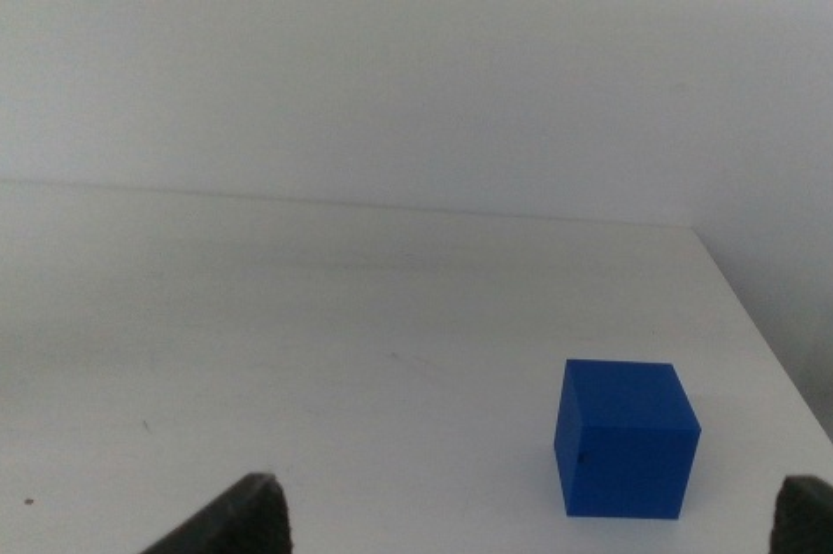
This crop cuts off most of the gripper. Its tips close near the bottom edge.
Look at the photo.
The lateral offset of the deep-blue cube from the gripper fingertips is 4.9 centimeters right.
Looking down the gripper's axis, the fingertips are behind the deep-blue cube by 18.6 centimeters.
